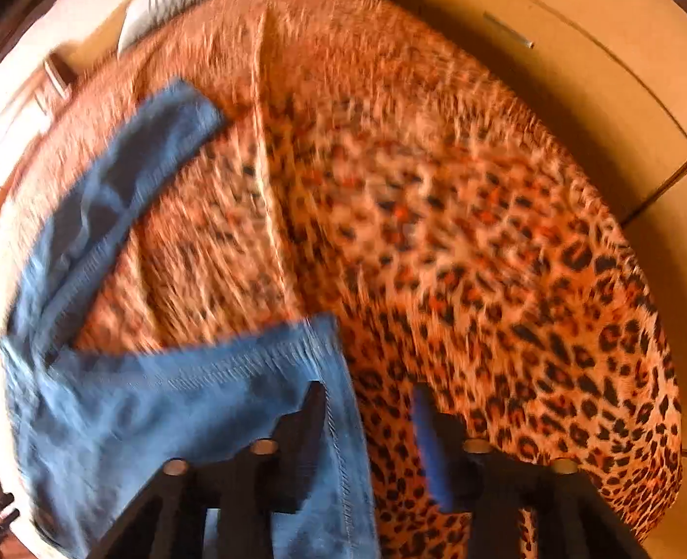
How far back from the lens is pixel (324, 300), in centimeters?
16.7 cm

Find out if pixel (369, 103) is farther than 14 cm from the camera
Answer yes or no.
yes

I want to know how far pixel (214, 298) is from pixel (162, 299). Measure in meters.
0.049 m

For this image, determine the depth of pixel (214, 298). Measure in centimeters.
17.9 cm

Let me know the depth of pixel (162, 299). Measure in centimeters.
18.8 cm

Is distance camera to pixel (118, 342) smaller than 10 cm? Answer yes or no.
no

